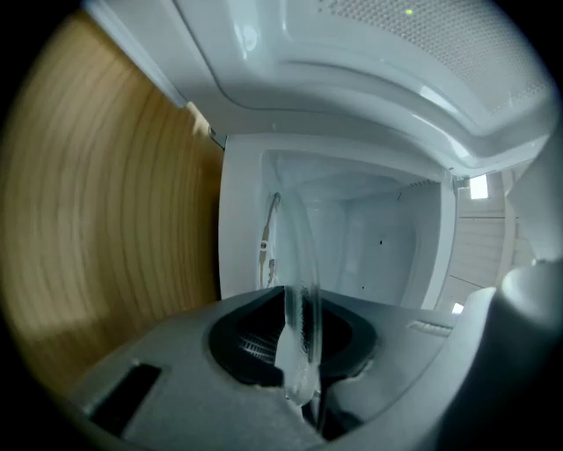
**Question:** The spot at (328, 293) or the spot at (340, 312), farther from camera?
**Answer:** the spot at (328, 293)

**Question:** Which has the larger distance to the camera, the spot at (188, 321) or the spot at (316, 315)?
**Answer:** the spot at (316, 315)

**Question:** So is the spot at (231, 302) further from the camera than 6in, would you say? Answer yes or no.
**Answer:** no

